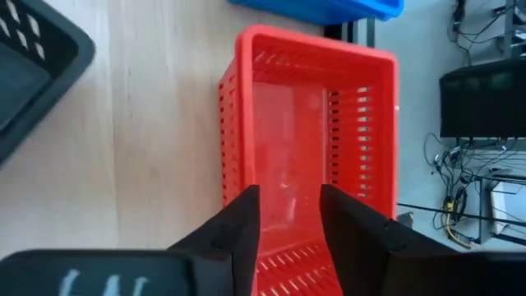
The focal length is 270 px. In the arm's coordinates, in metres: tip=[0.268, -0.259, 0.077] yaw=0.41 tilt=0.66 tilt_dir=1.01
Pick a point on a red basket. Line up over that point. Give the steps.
Red basket: pixel (309, 85)
Where the gripper would land: (213, 177)
Offset right in the image ≈ 0.071 m
Offset up in the image ≈ 0.067 m
Image right, in the arm's axes = (cos(yaw), sin(yaw)) = (cos(0.41), sin(0.41)) = (0.917, 0.399)
Image up, in the arm's axes = (-sin(yaw), cos(yaw)) = (-0.399, 0.917)
Move = offset right * image right + offset up * image up = 0.071 * (0.917, 0.399) + 0.067 * (-0.399, 0.917) = (0.038, 0.090) m
Target = tip + move = (0.268, -0.259) + (0.038, 0.090) = (0.306, -0.169) m
Distance to move = sqrt(0.038^2 + 0.090^2) = 0.098 m
Lined up before the move (within 0.02 m)? 0.098 >= 0.02, so no
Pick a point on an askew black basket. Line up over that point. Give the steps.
Askew black basket: pixel (46, 48)
Where the gripper would land: (213, 177)
Offset right in the image ≈ -0.085 m
Offset up in the image ≈ 0.060 m
Image right, in the arm's axes = (cos(yaw), sin(yaw)) = (cos(0.41), sin(0.41)) = (0.917, 0.399)
Image up, in the arm's axes = (-sin(yaw), cos(yaw)) = (-0.399, 0.917)
Move = offset right * image right + offset up * image up = -0.085 * (0.917, 0.399) + 0.060 * (-0.399, 0.917) = (-0.102, 0.021) m
Target = tip + move = (0.268, -0.259) + (-0.102, 0.021) = (0.166, -0.238) m
Distance to move = sqrt((-0.102)^2 + 0.021^2) = 0.104 m
Lined up before the move (within 0.02 m)? 0.104 >= 0.02, so no
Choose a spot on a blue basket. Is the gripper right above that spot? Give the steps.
Blue basket: pixel (324, 12)
Where the gripper would land: (213, 177)
Offset right in the image ≈ 0.063 m
Offset up in the image ≈ 0.112 m
Image right, in the arm's axes = (cos(yaw), sin(yaw)) = (cos(0.41), sin(0.41)) = (0.917, 0.399)
Image up, in the arm's axes = (-sin(yaw), cos(yaw)) = (-0.399, 0.917)
Move = offset right * image right + offset up * image up = 0.063 * (0.917, 0.399) + 0.112 * (-0.399, 0.917) = (0.013, 0.128) m
Target = tip + move = (0.268, -0.259) + (0.013, 0.128) = (0.281, -0.131) m
Distance to move = sqrt(0.013^2 + 0.128^2) = 0.129 m
Lined up (within 0.02 m)? 0.129 >= 0.02, so no
